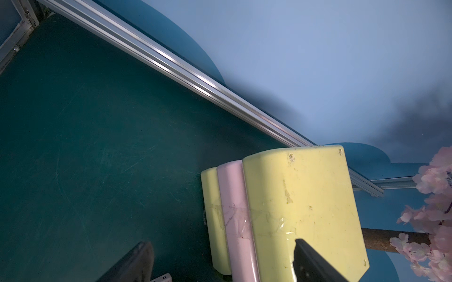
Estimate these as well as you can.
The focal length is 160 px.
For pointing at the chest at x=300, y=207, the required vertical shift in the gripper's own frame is down.
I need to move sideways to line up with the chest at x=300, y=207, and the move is 9.4 cm right.
